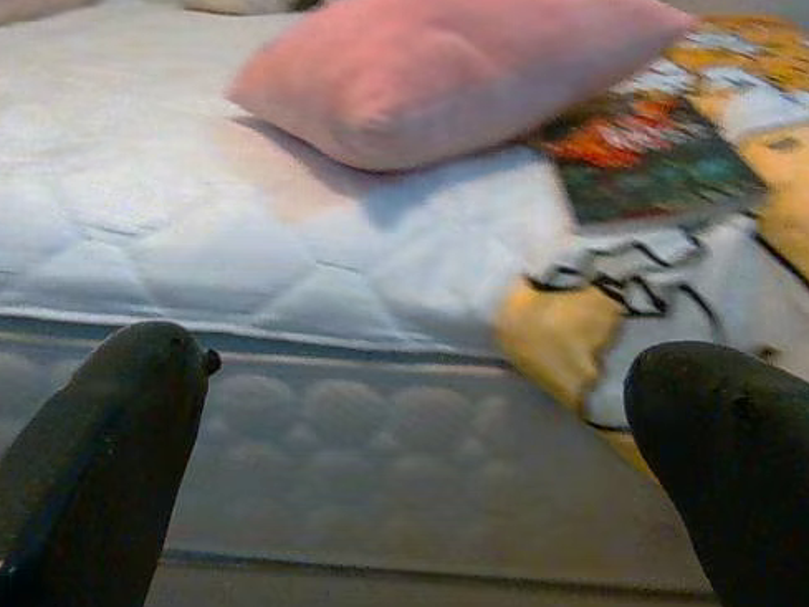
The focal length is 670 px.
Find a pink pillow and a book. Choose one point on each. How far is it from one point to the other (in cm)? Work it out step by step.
Pink pillow: at (437, 65), depth ≈ 50.6 cm
Book: at (642, 162), depth ≈ 54.3 cm
Offset in the image plane ≈ 18.2 cm
Depth offset = 54.3 - 50.6 = 3.7 cm
Total distance = sqrt(offset in the image plane^2 + depth offset^2) = sqrt(18.2^2 + 3.7^2) = 18.6 cm
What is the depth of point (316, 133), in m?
0.545
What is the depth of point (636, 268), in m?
0.466
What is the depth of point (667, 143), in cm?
55.5
